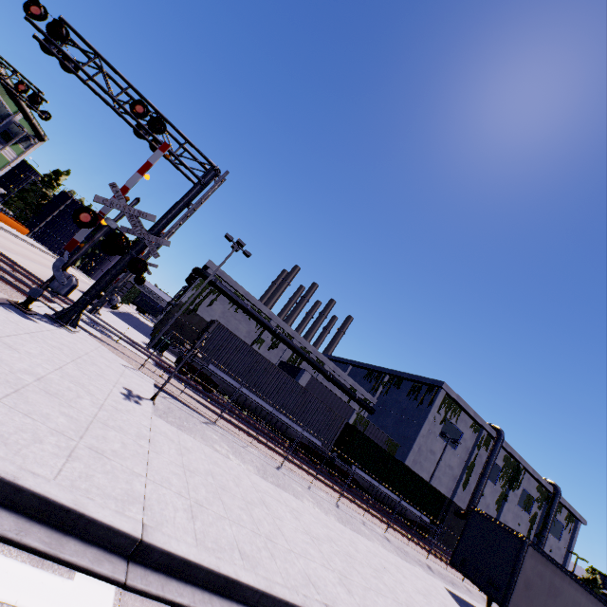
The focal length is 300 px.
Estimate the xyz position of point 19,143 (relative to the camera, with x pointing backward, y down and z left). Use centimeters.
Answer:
(-4778, -2516, 4472)

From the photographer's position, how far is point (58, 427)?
4.85 meters

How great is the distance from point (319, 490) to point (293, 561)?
1107cm

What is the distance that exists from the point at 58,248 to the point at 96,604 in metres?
83.2

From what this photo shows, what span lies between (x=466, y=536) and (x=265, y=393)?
13.0 meters

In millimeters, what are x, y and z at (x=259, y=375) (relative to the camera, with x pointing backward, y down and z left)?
(-20391, 4811, 2963)

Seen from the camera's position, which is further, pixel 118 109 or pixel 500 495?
pixel 500 495

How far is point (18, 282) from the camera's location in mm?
13391

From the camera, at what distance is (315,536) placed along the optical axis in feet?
27.2

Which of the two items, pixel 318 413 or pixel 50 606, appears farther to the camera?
pixel 318 413

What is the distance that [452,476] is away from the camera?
38.8 meters

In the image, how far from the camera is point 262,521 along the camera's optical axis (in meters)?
6.81

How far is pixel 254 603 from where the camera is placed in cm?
439

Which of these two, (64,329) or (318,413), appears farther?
(318,413)

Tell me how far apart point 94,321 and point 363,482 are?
2166 cm

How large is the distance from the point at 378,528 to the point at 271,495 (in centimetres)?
1293

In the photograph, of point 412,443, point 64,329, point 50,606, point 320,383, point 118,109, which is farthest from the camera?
point 412,443

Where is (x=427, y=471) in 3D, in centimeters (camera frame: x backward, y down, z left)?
(-3694, 2049, -1506)

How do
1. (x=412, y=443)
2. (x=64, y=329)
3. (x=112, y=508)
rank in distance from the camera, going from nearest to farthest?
(x=112, y=508) < (x=64, y=329) < (x=412, y=443)

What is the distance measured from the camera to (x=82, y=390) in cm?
685

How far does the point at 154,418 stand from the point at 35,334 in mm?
3943

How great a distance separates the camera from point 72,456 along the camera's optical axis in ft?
14.4

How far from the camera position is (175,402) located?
502 inches
